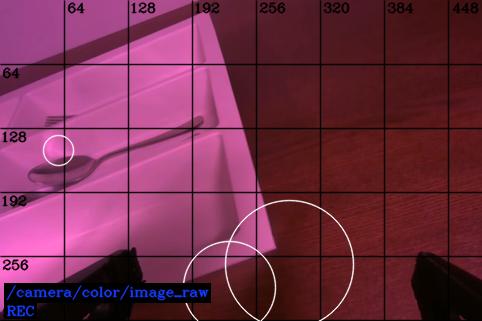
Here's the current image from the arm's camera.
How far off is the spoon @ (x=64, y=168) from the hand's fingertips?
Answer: 31.1 centimeters
